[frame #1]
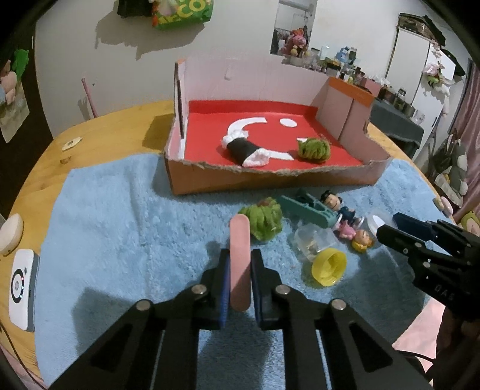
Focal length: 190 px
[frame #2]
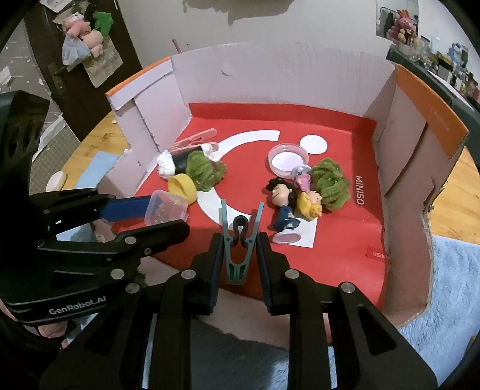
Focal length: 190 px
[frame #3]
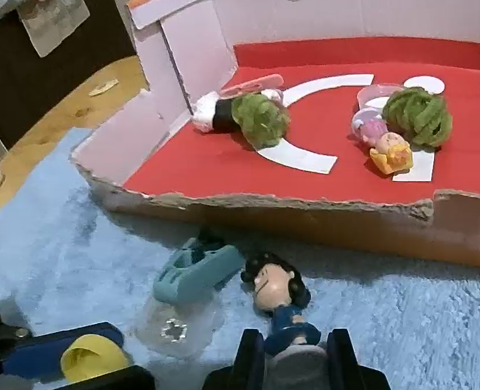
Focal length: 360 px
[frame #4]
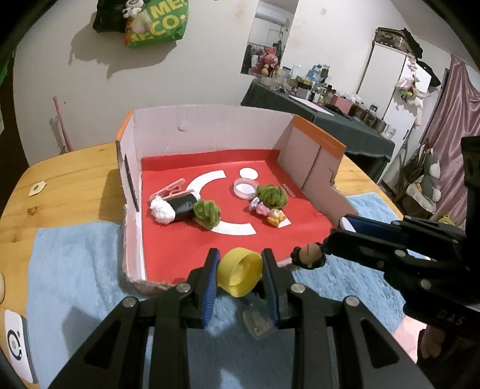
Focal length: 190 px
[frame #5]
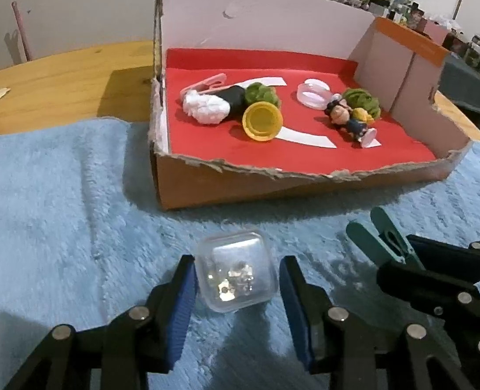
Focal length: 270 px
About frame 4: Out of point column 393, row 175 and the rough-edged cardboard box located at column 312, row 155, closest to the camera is the rough-edged cardboard box located at column 312, row 155.
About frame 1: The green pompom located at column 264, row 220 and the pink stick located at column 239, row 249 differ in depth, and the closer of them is the pink stick.
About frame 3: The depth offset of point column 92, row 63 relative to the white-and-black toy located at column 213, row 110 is 124.0cm.
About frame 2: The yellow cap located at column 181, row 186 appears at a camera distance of 16.0cm.
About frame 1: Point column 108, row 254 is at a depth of 12.8cm.
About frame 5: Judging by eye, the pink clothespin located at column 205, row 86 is 24.4cm from the camera.
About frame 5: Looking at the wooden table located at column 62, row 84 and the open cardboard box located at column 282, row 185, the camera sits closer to the open cardboard box.
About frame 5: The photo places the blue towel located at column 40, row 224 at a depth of 13.8cm.
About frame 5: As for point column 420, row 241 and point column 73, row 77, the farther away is point column 73, row 77.
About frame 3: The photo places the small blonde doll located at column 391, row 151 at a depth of 16.9cm.
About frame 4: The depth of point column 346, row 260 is 22.7cm.
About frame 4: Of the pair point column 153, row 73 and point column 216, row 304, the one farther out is point column 153, row 73.
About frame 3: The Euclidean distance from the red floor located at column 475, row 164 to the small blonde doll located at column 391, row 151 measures 5.0cm.
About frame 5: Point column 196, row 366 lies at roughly 10.6cm from the camera.
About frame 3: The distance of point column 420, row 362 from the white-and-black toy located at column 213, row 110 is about 20.8cm.
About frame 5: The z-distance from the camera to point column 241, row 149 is 19.9cm.
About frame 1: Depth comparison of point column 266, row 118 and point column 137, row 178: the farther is point column 266, row 118.
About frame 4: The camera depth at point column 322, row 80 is 106.7cm.
